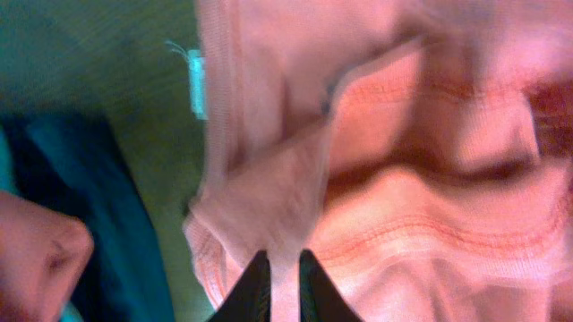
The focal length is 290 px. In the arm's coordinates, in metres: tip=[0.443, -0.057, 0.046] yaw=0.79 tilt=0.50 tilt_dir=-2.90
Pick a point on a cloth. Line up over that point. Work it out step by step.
Cloth: pixel (389, 129)
Where the gripper would land: (330, 212)
Offset right in the image ≈ 0.024 m
Offset up in the image ≈ 0.040 m
Image right, in the arm's axes = (cos(yaw), sin(yaw)) = (cos(0.79), sin(0.79)) = (0.704, 0.710)
Image up, in the arm's axes = (-sin(yaw), cos(yaw)) = (-0.710, 0.704)
Move = offset right × image right + offset up × image up = 0.024 × (0.704, 0.710) + 0.040 × (-0.710, 0.704) = (-0.012, 0.045) m
Goal = tip + move = (0.443, -0.057) + (-0.012, 0.045) = (0.431, -0.012) m
Length of the move = √((-0.012)² + 0.045²) = 0.047 m
Lined up before moving (within 0.02 m)? 0.047 ≥ 0.02, so no
